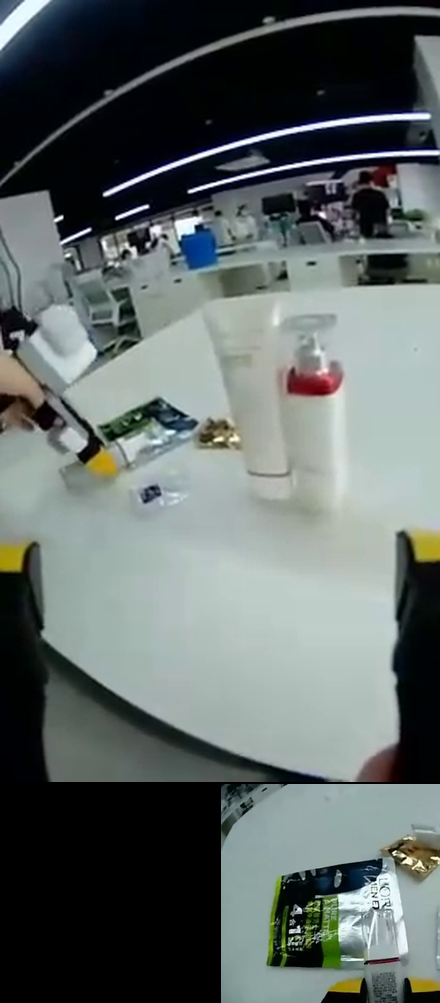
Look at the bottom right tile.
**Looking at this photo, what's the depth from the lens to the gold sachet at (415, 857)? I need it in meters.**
0.150 meters or so.

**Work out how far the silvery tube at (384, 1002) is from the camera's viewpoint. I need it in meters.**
0.078 meters from the camera.

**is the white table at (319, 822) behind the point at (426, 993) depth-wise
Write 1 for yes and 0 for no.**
1

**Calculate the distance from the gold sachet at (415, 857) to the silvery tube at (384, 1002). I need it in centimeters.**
That's roughly 15.8 centimeters.

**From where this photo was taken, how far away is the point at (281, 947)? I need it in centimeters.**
Maybe 15.4 centimeters.

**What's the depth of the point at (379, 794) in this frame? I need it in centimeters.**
The depth is 26.2 centimeters.

